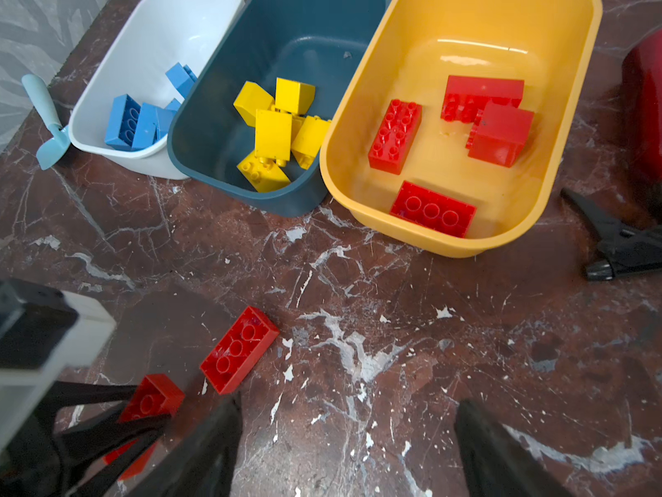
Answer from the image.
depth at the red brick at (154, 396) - 235 mm
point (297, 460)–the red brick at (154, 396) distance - 126 mm
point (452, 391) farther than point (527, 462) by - 147 mm
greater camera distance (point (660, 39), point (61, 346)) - point (660, 39)
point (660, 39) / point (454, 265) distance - 223 mm
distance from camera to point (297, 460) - 223 mm
